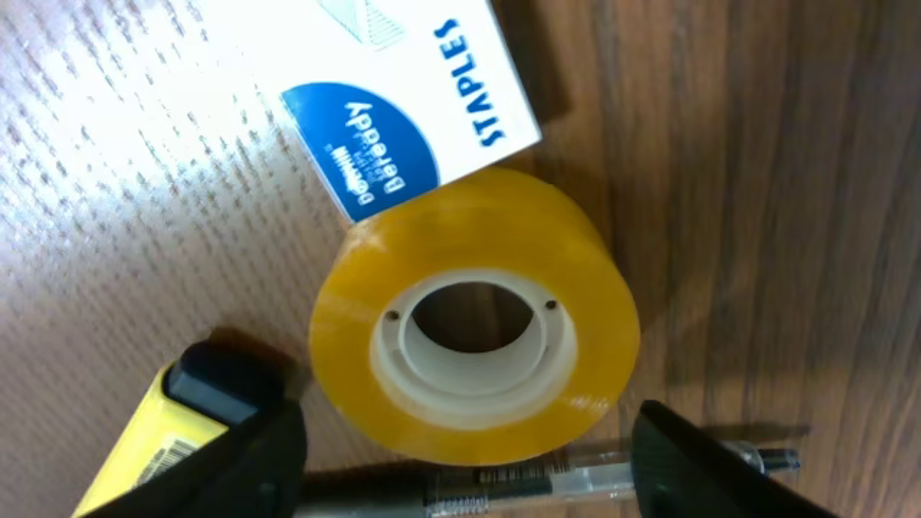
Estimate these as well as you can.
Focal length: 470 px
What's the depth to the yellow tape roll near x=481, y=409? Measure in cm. It's roughly 9.2 centimetres from the lens.
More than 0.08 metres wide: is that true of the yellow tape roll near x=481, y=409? nope
